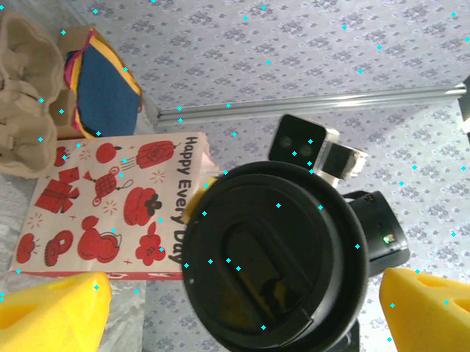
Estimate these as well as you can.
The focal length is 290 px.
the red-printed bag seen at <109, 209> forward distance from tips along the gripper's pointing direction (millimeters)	273
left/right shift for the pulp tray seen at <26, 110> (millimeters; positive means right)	-291
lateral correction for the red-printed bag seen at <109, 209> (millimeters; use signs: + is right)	-186
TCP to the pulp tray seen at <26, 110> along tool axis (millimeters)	312
